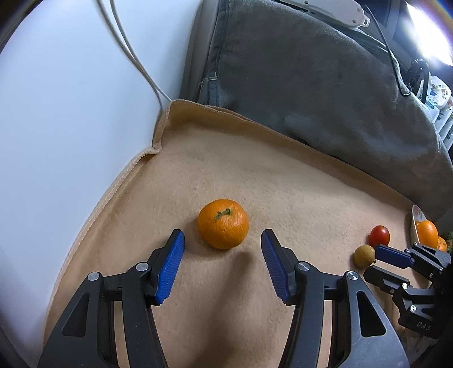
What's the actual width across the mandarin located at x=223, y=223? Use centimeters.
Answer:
4 cm.
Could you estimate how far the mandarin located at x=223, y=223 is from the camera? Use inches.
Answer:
4 in.
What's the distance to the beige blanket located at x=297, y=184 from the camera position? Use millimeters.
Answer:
185 mm.
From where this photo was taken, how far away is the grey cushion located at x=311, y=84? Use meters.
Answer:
0.17 m.
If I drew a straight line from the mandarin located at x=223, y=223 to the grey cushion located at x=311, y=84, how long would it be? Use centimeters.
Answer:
19 cm.
